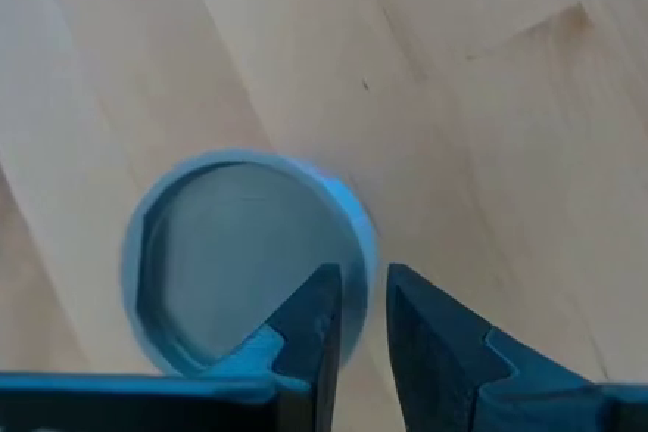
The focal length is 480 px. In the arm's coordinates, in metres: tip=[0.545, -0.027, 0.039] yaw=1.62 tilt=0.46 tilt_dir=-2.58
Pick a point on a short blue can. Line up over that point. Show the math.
Short blue can: at (239, 258)
Going straight down, the gripper lands at: (372, 274)
Error right in the image ≈ -0.039 m
Error up in the image ≈ 0.004 m
Image right, in the arm's axes = (cos(yaw), sin(yaw)) = (cos(1.62), sin(1.62)) = (-0.049, 0.999)
Image up, in the arm's axes = (-sin(yaw), cos(yaw)) = (-0.999, -0.049)
Move = error right × image right + error up × image up = -0.039 × (-0.049, 0.999) + 0.004 × (-0.999, -0.049) = (-0.002, -0.039) m
Target = tip + move = (0.545, -0.027) + (-0.002, -0.039) = (0.543, -0.066) m
Distance to move = √((-0.002)² + (-0.039)²) = 0.039 m
Lined up before the move (within 0.02 m)? 0.039 ≥ 0.02, so no
